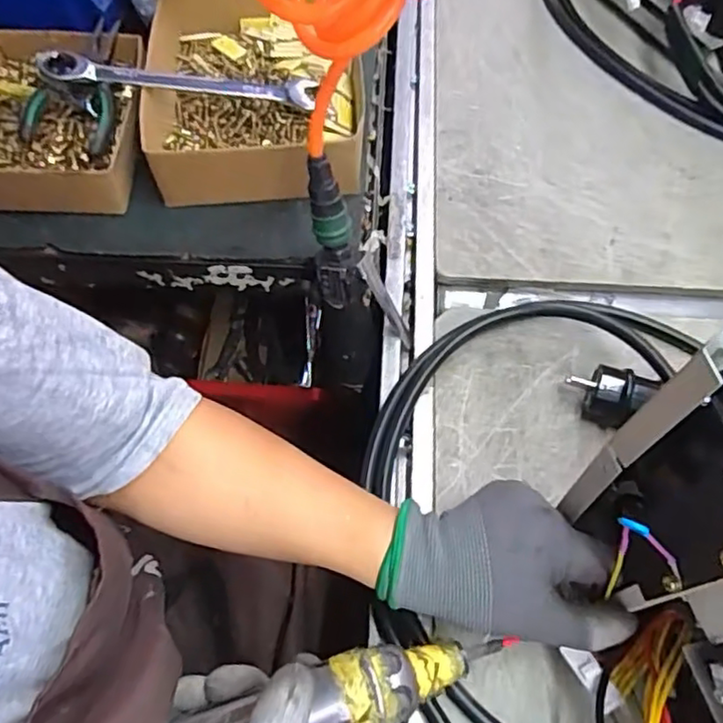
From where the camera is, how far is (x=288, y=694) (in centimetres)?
28.3

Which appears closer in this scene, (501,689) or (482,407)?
(501,689)

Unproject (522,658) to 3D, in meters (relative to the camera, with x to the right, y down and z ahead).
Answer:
(0.099, 0.183, 0.381)

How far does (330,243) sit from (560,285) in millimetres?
205

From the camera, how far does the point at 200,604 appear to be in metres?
0.50

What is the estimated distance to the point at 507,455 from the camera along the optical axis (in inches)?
17.60

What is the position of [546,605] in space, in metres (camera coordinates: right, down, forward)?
(0.100, 0.131, 0.332)

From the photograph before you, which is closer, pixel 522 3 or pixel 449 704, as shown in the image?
pixel 449 704

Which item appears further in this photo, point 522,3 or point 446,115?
point 522,3

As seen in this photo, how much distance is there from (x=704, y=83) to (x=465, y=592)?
0.57m

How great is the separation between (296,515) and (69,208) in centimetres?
33.6

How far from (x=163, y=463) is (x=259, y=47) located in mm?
433

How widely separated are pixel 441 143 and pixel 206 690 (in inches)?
19.60

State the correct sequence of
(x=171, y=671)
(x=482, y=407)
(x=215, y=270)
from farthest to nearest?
1. (x=215, y=270)
2. (x=482, y=407)
3. (x=171, y=671)

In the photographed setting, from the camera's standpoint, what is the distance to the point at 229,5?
2.024 feet

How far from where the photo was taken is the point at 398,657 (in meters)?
0.33

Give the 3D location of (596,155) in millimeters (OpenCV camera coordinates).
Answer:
(224, -194, 602)

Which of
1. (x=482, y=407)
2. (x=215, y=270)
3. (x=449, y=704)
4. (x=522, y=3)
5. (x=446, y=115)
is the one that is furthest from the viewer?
(x=522, y=3)

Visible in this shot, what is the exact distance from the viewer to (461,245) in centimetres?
54.8

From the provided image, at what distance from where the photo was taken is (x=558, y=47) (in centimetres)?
68.6

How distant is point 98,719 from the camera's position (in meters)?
0.27

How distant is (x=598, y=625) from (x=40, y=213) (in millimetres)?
504

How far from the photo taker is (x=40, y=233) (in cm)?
52.7
